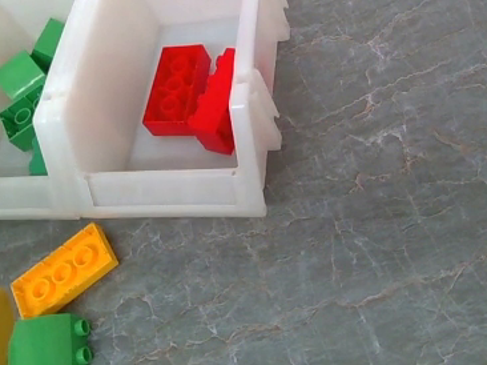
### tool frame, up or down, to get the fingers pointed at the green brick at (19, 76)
Down

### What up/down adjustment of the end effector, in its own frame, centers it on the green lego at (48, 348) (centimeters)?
16.7 centimeters down

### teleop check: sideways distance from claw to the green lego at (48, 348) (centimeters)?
12.5 centimeters left

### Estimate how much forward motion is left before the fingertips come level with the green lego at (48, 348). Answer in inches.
Around 5.2 inches

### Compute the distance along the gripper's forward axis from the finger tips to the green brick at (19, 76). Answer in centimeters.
Around 30.1 centimeters

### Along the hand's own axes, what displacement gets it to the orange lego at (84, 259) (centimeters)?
11.9 centimeters left, 14.8 centimeters down, 18.4 centimeters forward

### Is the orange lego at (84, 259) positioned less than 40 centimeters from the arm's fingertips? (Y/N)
Y

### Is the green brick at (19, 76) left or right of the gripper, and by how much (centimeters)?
19.5 centimeters left

